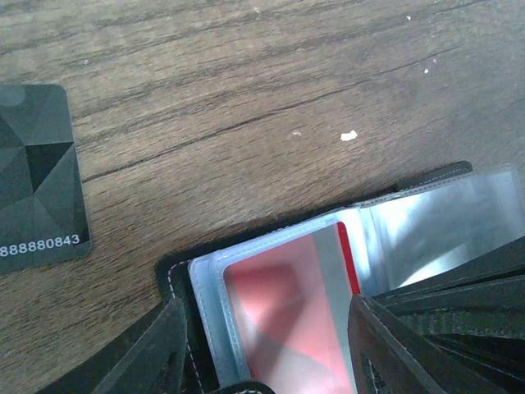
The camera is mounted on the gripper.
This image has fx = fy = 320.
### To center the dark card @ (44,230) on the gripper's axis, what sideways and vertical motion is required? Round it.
left by 3 inches and up by 1 inch

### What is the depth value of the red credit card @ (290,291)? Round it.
4 inches

